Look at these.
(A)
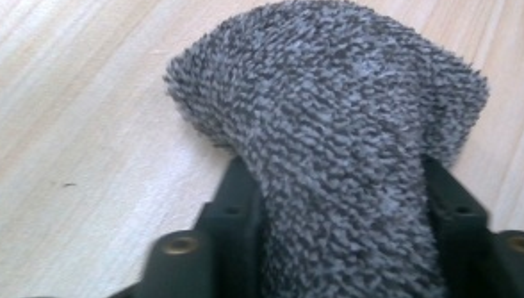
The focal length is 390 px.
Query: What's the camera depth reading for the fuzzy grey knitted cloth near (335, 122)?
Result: Around 0.07 metres
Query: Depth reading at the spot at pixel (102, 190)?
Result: Around 0.12 metres
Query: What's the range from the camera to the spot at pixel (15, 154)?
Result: Around 0.12 metres
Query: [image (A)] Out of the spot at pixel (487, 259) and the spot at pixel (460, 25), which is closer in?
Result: The spot at pixel (487, 259)
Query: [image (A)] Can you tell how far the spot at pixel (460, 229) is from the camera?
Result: Around 0.06 metres
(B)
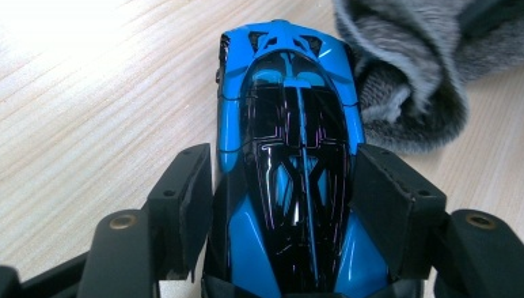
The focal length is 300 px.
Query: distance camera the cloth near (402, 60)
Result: Around 0.13 metres
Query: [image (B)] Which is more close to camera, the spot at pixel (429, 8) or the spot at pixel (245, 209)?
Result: The spot at pixel (245, 209)
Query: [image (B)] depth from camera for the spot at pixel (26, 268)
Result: Around 0.11 metres
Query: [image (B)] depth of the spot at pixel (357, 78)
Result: Around 0.15 metres
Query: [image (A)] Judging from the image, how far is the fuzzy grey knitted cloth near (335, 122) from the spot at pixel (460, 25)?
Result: Around 0.10 metres
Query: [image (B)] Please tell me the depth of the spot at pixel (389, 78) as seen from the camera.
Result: Around 0.14 metres
